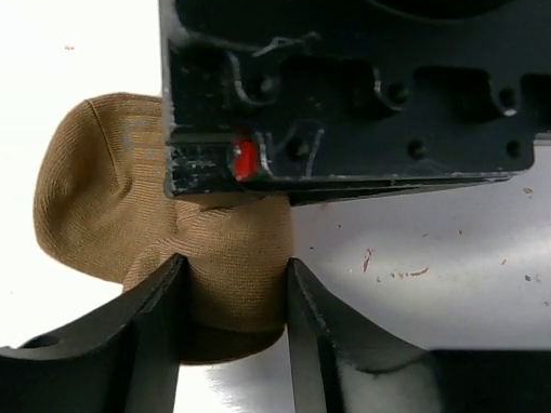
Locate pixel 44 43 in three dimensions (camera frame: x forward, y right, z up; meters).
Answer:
(0.210, -0.117, 0.083)

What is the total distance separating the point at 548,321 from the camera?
150 millimetres

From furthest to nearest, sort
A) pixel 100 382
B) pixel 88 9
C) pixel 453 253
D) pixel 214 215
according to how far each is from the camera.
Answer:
pixel 88 9 → pixel 453 253 → pixel 214 215 → pixel 100 382

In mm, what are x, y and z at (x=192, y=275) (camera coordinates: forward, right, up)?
(136, -27, -22)

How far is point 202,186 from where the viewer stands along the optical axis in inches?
3.19

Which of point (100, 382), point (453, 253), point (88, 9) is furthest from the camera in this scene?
point (88, 9)

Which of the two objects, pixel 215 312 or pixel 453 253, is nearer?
pixel 215 312

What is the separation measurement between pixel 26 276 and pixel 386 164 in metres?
0.182

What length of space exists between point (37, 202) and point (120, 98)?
0.051m

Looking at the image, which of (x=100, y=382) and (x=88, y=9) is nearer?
(x=100, y=382)

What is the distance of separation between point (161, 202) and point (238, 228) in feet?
0.162

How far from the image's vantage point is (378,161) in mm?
70

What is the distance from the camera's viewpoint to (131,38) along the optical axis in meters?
0.201

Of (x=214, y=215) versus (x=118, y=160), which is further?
(x=118, y=160)

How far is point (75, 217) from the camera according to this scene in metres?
0.161

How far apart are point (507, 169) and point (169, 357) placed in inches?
3.42

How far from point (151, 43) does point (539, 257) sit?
186 mm

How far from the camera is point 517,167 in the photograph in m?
0.077

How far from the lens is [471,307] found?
155 mm

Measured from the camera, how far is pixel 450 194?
16.3 centimetres

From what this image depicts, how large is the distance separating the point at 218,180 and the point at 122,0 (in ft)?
0.561

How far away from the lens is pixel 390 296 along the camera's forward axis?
0.160m

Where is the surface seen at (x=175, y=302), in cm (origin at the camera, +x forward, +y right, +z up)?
(11.5, -2.8, -2.6)
